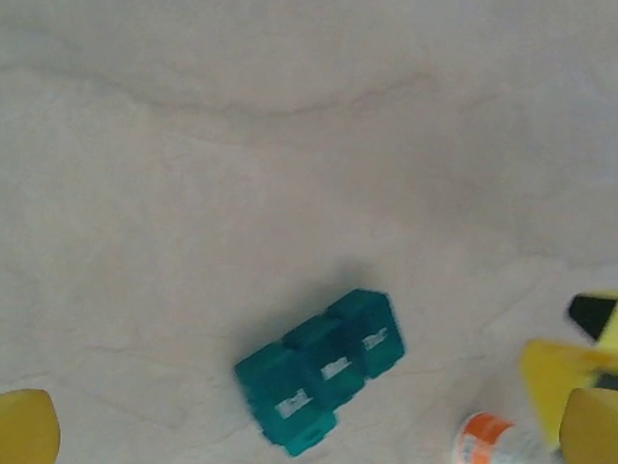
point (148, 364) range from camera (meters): 0.22
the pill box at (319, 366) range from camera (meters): 0.24
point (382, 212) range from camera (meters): 0.29
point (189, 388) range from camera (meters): 0.23
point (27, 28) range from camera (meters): 0.19
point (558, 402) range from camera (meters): 0.18
